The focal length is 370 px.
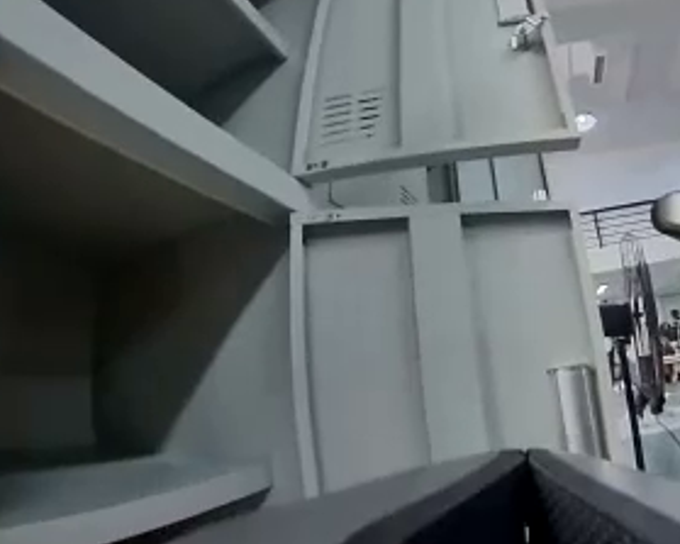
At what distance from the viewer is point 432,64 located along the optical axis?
1.092 feet

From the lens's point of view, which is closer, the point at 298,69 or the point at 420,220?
the point at 420,220

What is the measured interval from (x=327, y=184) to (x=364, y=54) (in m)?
0.15

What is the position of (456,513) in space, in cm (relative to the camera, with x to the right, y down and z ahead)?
(2.1, 5.4, 7.1)

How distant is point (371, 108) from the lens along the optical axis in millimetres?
356

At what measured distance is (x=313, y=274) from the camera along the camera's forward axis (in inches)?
13.20

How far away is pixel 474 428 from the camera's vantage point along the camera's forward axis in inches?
10.23

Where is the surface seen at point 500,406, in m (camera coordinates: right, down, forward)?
(0.123, 0.113, 0.273)

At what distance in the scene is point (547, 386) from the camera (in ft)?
0.87

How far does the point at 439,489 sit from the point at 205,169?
10.01 inches

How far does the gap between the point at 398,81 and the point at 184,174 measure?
21.6 centimetres

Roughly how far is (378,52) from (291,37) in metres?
0.14

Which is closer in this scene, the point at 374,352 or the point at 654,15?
the point at 374,352

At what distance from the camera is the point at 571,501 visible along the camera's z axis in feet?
0.22

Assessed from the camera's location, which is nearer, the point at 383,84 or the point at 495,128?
the point at 495,128

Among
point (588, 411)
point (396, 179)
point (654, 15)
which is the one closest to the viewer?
point (588, 411)

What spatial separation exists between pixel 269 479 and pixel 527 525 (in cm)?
28.4

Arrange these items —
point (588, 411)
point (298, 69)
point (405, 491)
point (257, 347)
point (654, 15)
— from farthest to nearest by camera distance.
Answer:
point (654, 15)
point (298, 69)
point (257, 347)
point (588, 411)
point (405, 491)

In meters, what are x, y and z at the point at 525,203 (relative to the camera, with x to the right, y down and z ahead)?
(0.161, -0.064, 0.299)

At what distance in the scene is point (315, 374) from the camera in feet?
1.03

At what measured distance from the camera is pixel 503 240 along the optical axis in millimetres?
304

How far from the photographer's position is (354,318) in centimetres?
31.5

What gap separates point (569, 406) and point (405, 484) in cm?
24.4
